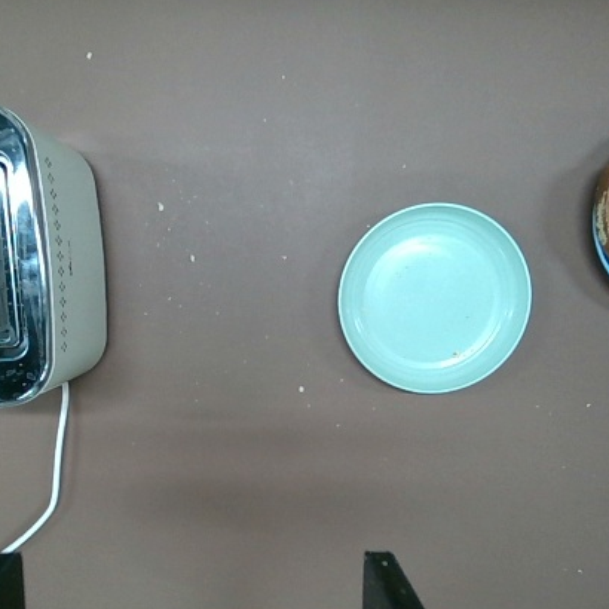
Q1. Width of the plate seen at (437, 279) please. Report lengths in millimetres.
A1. 196

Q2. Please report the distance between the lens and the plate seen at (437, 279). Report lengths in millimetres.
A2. 607

